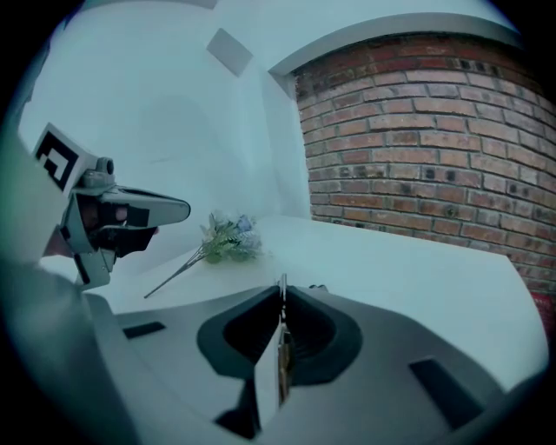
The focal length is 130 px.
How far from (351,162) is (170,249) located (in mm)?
777

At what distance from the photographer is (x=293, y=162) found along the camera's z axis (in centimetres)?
57.0

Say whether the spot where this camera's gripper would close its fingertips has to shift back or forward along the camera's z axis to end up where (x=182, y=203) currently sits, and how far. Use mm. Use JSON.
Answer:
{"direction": "forward", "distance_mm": 27}

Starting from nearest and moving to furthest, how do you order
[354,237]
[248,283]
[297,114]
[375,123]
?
1. [248,283]
2. [354,237]
3. [375,123]
4. [297,114]

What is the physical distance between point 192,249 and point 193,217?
124 mm

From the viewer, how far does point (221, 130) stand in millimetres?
465

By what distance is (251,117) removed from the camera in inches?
18.78

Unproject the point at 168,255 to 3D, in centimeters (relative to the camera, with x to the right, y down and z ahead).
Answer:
(-41.7, 12.9, 39.6)

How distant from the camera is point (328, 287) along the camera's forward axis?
0.614ft

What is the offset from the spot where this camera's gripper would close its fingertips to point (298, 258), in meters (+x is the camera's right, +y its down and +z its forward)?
(0.044, 0.025, 0.161)

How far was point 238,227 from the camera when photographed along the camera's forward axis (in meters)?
0.267

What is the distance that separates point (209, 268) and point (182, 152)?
0.429 m

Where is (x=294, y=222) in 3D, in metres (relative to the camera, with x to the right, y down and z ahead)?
(0.050, 0.005, 0.455)

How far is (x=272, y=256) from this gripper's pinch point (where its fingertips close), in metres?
0.183

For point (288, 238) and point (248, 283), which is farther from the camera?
point (288, 238)

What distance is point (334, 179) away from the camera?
54.7cm

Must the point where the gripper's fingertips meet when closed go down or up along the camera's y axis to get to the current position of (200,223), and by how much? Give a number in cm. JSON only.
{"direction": "up", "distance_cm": 4.4}

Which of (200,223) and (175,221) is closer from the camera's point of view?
(175,221)

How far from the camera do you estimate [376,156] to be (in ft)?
1.292

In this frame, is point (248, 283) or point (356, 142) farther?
point (356, 142)

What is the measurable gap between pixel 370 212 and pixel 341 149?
285 millimetres

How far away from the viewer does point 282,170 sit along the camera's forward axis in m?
0.538

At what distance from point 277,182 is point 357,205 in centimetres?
35.4

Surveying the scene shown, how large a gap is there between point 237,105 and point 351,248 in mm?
731

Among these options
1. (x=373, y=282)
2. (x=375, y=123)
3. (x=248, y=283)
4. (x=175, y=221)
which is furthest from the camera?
(x=375, y=123)

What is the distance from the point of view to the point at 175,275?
0.253 metres

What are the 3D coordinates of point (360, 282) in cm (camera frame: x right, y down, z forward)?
(12.7, 9.8, 17.9)
